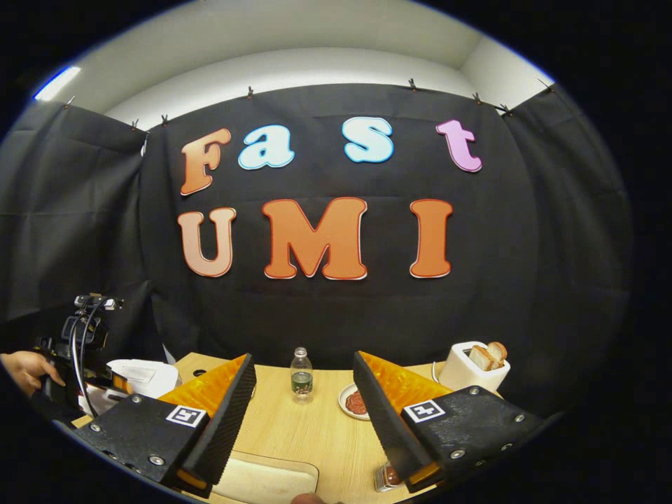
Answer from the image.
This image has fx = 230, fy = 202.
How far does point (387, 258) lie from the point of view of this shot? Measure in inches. 29.4
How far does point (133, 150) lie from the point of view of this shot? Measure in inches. 24.6
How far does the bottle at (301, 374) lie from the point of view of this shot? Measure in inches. 19.5
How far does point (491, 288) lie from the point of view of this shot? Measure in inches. 28.6
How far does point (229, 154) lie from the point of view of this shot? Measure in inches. 29.6
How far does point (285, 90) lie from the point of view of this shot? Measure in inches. 28.8
